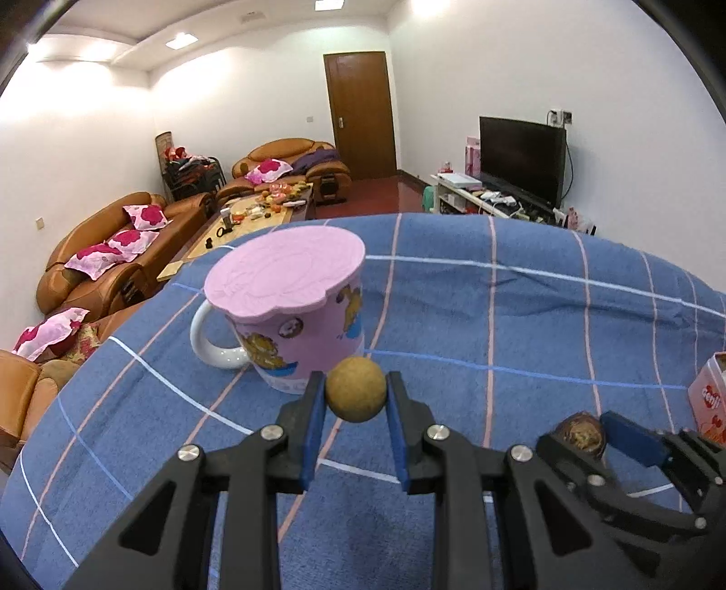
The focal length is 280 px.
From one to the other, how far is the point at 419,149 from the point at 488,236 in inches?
137.70

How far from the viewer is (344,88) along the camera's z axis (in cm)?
302.0

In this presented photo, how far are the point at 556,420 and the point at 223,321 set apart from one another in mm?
275

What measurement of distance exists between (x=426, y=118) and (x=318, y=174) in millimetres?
1427

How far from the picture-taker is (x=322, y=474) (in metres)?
0.131

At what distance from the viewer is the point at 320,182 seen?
281.4 centimetres

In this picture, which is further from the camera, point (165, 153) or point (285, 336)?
point (165, 153)

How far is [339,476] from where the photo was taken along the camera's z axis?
13.0 centimetres

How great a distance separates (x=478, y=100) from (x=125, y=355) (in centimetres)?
252.3

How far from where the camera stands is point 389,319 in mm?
228

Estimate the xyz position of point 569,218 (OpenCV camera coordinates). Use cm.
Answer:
(104.9, -44.8, 100.6)

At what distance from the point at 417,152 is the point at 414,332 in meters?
3.618

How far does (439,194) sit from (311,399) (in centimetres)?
230.5

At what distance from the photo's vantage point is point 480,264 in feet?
0.705

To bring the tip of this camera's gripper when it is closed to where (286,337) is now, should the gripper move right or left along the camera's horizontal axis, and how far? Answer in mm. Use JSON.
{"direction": "left", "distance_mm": 36}

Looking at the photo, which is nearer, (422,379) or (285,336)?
(285,336)

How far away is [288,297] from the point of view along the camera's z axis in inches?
5.18

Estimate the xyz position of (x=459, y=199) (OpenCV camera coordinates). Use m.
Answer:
(0.743, -0.790, 1.769)

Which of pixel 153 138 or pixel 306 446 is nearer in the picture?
pixel 306 446

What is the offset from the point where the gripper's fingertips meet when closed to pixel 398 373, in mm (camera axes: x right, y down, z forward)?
(19, -8, -15)

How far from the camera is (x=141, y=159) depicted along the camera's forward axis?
99.93 inches

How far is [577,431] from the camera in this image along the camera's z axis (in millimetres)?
106

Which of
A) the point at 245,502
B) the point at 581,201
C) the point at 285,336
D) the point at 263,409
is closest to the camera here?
the point at 245,502

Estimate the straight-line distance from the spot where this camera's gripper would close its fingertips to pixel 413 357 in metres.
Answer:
0.077

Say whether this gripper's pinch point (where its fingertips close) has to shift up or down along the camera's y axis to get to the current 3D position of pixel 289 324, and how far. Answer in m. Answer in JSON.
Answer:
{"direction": "up", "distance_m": 0.028}

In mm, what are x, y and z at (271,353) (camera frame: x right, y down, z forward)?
(-48, 24, 153)

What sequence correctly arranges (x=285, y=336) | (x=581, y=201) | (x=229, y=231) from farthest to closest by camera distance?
(x=229, y=231), (x=581, y=201), (x=285, y=336)
